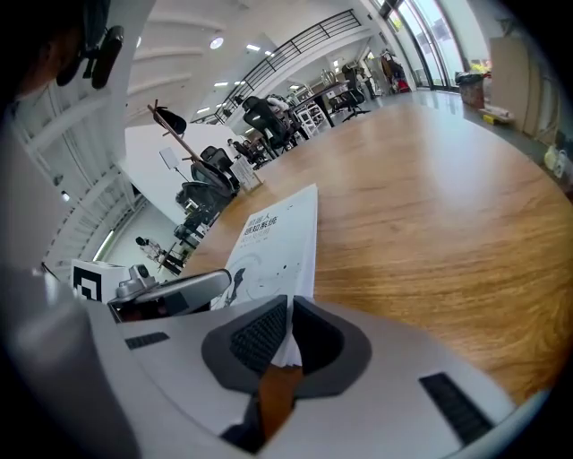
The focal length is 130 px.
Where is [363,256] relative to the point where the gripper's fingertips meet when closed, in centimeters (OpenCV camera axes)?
(7.6, -2.9, 1.5)

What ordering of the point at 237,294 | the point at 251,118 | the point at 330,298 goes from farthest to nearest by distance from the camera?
the point at 251,118
the point at 237,294
the point at 330,298

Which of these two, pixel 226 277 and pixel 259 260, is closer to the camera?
pixel 226 277

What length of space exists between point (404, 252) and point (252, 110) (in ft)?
7.320

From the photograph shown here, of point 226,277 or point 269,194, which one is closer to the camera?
point 226,277

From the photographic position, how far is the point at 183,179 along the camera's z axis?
2.606 m

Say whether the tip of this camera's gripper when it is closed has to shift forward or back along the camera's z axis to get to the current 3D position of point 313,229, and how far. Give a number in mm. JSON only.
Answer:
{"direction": "forward", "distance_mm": 75}

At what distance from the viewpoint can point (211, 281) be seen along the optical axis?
0.130 m

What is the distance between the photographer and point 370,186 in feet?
0.582

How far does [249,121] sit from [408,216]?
234.6cm

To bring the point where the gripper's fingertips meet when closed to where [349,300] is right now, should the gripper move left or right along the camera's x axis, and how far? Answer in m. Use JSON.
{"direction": "right", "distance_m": 0.056}

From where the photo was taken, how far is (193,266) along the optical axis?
40.5cm

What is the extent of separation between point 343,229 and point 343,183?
0.356 ft

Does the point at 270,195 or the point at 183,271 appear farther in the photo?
the point at 183,271

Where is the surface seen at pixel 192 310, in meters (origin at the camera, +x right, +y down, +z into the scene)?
(-0.101, 0.080, 0.108)

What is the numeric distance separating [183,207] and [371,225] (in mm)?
3505

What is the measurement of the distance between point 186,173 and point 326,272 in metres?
3.939

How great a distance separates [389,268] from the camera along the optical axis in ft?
0.330

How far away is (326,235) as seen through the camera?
0.168 meters

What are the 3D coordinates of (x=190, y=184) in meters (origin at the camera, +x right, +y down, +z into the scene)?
(-0.642, -0.302, 0.716)

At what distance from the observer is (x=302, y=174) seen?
1.197ft

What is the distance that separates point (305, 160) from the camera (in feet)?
1.435

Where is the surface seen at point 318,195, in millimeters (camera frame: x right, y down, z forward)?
(48, -65, 239)

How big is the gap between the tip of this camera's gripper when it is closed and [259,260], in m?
0.104

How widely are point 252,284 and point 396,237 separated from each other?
18.0 cm

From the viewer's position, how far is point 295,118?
1710 millimetres

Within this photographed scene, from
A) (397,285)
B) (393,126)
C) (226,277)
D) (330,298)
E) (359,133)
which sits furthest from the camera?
(359,133)
